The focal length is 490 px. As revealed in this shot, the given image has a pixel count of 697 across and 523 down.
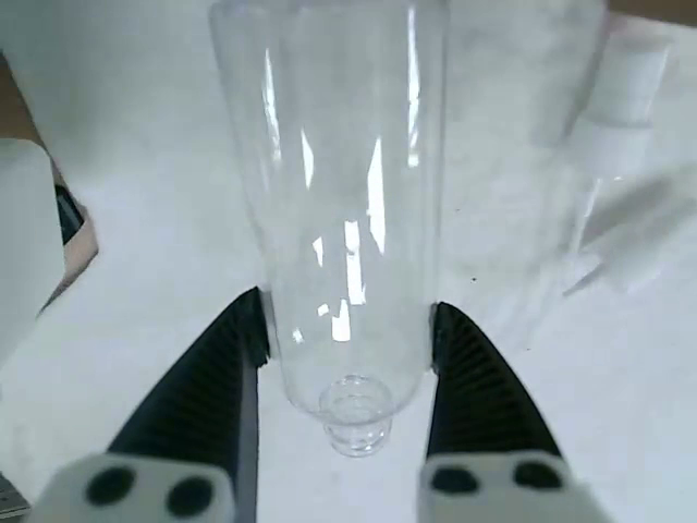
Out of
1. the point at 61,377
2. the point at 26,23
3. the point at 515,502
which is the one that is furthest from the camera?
the point at 61,377

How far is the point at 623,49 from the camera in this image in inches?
6.75

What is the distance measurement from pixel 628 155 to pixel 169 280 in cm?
18.5

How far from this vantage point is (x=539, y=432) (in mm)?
89

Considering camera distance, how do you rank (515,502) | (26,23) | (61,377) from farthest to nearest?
(61,377)
(26,23)
(515,502)

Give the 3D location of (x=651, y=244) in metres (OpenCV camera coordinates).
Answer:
(0.128, -0.007, 0.214)

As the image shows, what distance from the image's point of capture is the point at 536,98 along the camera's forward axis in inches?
6.88

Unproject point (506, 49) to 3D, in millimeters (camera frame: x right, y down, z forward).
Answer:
(50, -71, 165)

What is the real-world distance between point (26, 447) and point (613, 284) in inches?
11.08

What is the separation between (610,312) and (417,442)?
0.377 feet

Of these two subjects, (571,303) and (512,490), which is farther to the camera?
(571,303)

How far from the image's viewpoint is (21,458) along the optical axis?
0.23 metres

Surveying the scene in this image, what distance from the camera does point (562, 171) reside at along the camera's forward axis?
190 millimetres

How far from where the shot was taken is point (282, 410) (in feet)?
0.78

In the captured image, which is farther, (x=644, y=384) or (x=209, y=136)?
(x=644, y=384)

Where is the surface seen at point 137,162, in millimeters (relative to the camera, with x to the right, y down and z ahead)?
(-76, -34, 171)

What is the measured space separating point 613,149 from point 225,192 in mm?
147

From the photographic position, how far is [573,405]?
0.831ft

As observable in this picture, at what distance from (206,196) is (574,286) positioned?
15.9 centimetres

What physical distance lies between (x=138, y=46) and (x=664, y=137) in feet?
0.62

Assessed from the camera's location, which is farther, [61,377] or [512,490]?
[61,377]

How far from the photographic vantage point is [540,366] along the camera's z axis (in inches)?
9.32

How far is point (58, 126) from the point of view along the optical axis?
0.17 metres
